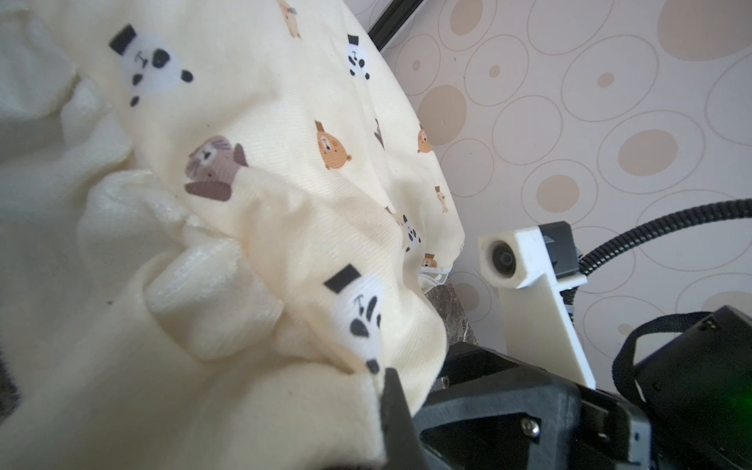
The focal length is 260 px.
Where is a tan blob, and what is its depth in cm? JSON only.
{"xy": [648, 150], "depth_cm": 36.8}
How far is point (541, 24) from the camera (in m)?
0.413
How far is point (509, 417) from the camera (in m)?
0.116
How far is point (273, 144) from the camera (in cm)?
11.8
